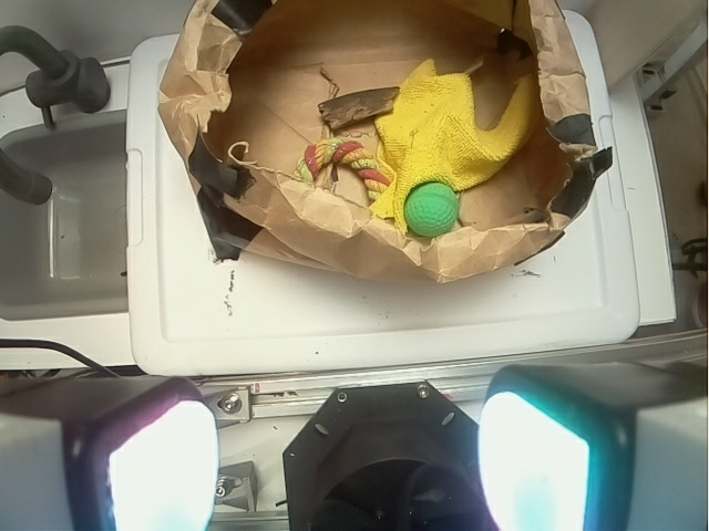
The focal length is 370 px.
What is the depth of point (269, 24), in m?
0.263
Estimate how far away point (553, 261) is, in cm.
27.9
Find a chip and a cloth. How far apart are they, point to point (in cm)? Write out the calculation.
Chip: at (357, 106), depth ≈ 27.5 cm
Cloth: at (455, 127), depth ≈ 25.1 cm
Gap in the image plane ≈ 7.2 cm
Depth gap = 27.5 - 25.1 = 2.4 cm
Straight-line distance = sqrt(gap in the image plane^2 + depth gap^2) = sqrt(7.2^2 + 2.4^2) = 7.6 cm
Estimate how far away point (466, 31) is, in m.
0.284
